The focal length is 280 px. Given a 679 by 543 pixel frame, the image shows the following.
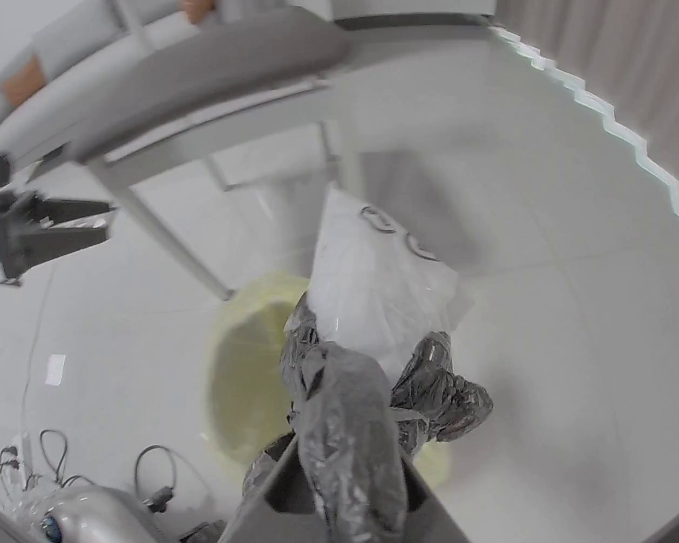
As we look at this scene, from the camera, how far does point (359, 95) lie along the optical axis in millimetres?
993

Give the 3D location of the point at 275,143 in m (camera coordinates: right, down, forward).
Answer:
(-0.221, -0.441, 0.900)

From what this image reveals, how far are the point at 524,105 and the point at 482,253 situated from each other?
78.1 centimetres

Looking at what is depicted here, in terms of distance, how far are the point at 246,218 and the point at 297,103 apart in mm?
488

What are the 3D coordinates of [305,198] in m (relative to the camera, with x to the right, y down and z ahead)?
(-0.092, -0.197, 0.745)

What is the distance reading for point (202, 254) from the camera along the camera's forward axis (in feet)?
2.302

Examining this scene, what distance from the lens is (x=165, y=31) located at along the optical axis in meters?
0.785

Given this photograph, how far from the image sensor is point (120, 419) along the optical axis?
50.2 cm

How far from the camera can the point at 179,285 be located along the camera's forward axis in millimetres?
658

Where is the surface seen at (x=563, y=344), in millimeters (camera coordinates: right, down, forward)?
(458, 152, 473)

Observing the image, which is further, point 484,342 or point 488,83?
point 488,83

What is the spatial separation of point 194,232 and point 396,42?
4.907 feet

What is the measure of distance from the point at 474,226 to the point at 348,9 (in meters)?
1.674

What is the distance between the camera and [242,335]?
0.333 m

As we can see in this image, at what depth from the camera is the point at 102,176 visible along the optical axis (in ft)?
0.952

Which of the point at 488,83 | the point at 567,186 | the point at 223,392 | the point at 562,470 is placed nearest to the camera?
the point at 223,392

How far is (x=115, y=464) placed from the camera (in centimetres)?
45.1

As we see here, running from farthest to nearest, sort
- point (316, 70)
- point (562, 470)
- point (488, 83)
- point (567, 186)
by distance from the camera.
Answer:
point (488, 83)
point (567, 186)
point (562, 470)
point (316, 70)

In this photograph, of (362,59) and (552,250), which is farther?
(362,59)

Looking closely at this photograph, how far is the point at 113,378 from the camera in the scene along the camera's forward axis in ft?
1.816

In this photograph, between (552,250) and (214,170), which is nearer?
(552,250)

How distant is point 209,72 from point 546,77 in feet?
5.175

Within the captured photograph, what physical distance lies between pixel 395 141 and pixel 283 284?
681mm
